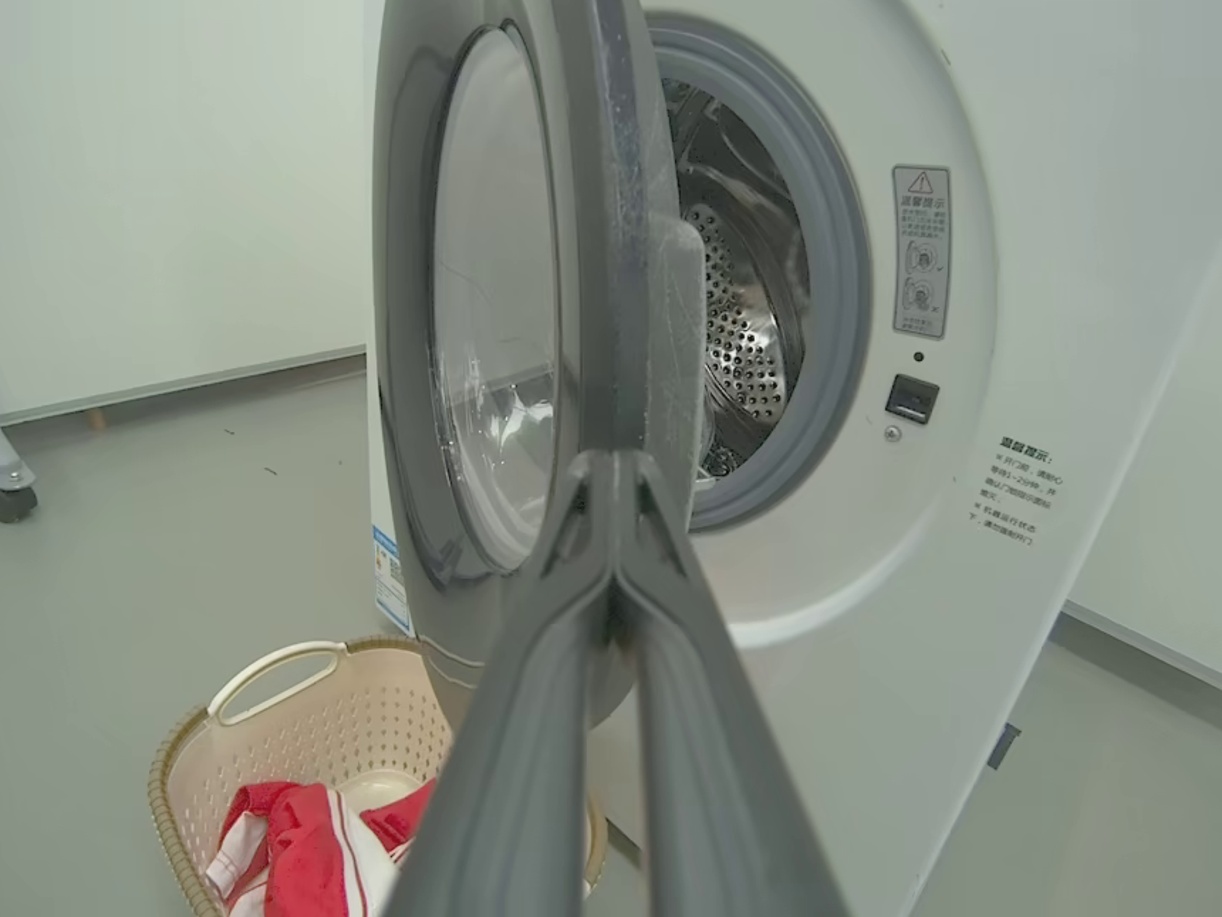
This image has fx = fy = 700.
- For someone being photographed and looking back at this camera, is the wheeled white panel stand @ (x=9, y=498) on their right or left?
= right
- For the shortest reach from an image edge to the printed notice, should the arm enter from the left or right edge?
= right
